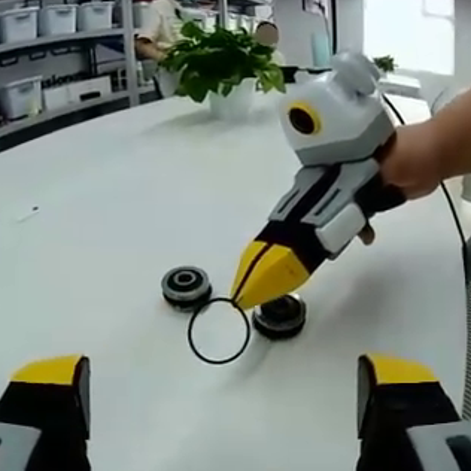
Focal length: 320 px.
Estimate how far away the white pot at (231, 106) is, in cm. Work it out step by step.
Real size ≈ 12.9 cm
Edges: (213, 111), (254, 96)
Apparent size = √((254 − 213)² + (111 − 96)²) = 44 px
Distance = focal length × real size / apparent size = 320 × 12.9 / 44 = 93.8 cm
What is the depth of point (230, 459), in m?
0.147
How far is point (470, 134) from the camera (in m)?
0.205
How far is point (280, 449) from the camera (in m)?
0.152
